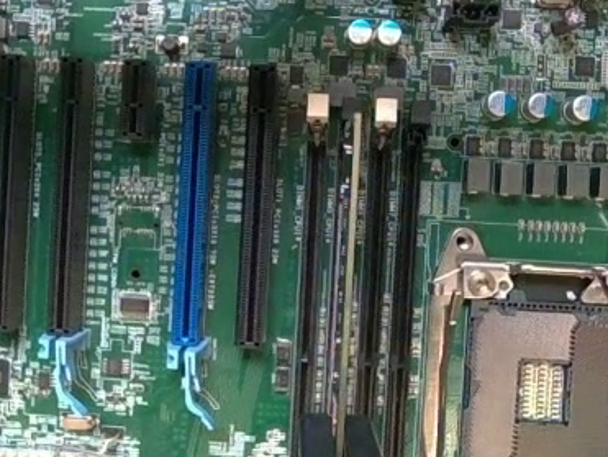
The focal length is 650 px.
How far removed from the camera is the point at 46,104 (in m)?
0.21

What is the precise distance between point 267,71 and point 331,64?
0.02 meters

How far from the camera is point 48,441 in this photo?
218 millimetres

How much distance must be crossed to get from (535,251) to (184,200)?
0.12 metres

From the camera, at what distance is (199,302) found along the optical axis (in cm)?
20.8

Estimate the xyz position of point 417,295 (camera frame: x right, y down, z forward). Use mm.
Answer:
(37, 22, 213)

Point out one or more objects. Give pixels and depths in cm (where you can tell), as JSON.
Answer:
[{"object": "ram", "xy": [349, 238]}, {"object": "open CPU socket", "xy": [549, 371], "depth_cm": 21.4}]

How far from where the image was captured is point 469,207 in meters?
0.21

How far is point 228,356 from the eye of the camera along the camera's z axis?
21.5 cm

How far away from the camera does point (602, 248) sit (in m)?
0.21

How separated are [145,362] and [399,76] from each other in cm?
12.7

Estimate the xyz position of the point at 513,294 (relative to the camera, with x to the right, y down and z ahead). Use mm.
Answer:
(68, 21, 212)

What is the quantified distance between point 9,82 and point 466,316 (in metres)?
0.17

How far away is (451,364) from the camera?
0.21m

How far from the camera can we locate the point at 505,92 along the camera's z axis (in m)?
0.20
